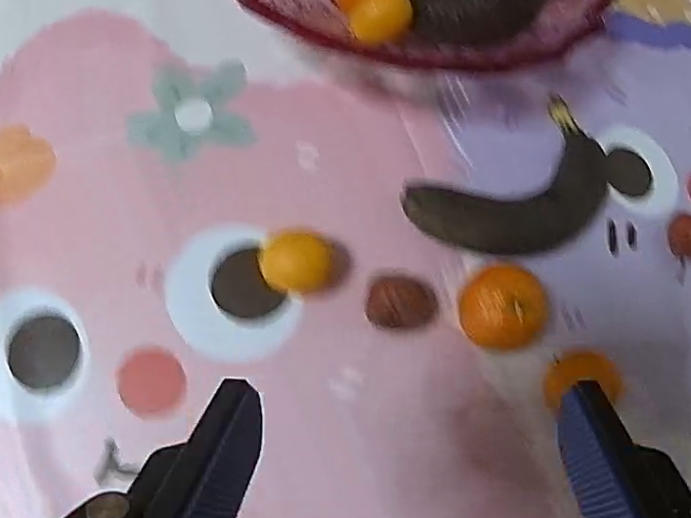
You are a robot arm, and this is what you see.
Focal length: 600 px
Operator: is the small orange @ (500, 300) thinner than 20 mm across
Yes or no?
Robot: no
Operator: Estimate the true distance between the small orange @ (500, 300) and the dark avocado @ (490, 0). In mm, please. No need to be exact. Tell me briefly.
Robot: Estimated: 164 mm.
